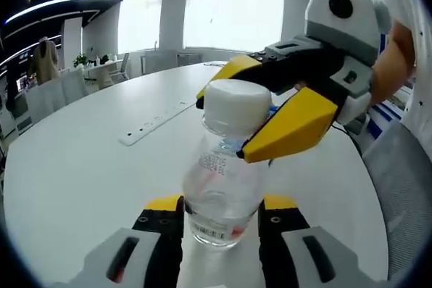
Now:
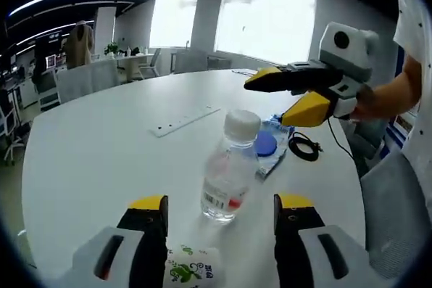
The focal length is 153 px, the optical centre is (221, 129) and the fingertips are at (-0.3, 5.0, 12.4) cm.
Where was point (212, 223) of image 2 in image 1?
[210, 249]
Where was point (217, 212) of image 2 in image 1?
[214, 242]
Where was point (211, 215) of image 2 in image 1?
[206, 244]
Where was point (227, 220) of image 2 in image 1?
[230, 245]
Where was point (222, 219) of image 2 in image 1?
[222, 246]
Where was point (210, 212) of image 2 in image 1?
[205, 242]
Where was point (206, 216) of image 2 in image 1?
[201, 242]
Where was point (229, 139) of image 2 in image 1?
[216, 134]
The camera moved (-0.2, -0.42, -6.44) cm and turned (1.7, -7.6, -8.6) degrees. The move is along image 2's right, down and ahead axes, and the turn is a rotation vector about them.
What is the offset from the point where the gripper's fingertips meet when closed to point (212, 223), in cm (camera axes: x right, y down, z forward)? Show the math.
Same point in image 1: (210, 249)
Lens distortion: too large to triangulate
Depth by eye ≈ 20.4 cm
Right of the camera ≈ -1.4 cm
Down from the camera ≈ 14.7 cm
From the fingertips = (right, down, depth) - fingertips = (-1.4, 14.7, 20.4) - (-0.3, 5.0, 12.4) = (-1.1, 9.7, 8.0) cm
Would closing now pinch that exact spot? no
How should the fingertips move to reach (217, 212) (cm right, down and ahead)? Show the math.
Same point in image 1: (214, 242)
Lens distortion: too large to triangulate
Depth by eye ≈ 17.4 cm
Right of the camera ≈ -0.5 cm
Down from the camera ≈ 10.6 cm
From the fingertips = (right, down, depth) - fingertips = (-0.5, 10.6, 17.4) - (-0.3, 5.0, 12.4) = (-0.2, 5.6, 5.0) cm
Would closing now pinch that exact spot? no
